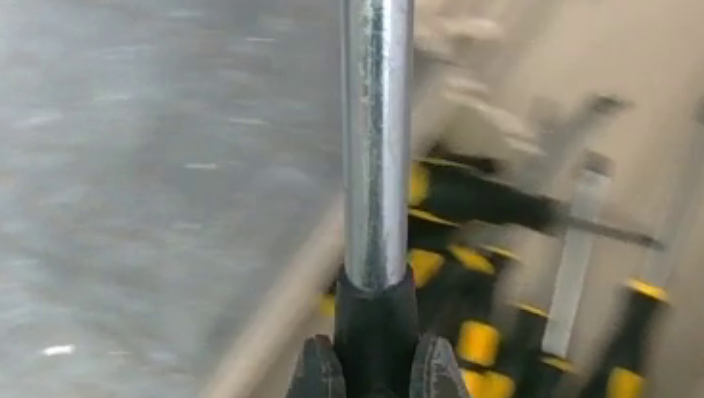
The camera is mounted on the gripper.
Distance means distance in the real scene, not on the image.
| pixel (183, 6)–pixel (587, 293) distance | 23 centimetres |
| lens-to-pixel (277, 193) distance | 37 centimetres |
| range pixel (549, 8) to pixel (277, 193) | 15 centimetres |
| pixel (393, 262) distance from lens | 12 centimetres |
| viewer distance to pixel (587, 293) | 40 centimetres |
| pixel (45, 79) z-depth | 34 centimetres |
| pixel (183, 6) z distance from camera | 35 centimetres |
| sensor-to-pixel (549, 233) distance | 39 centimetres |
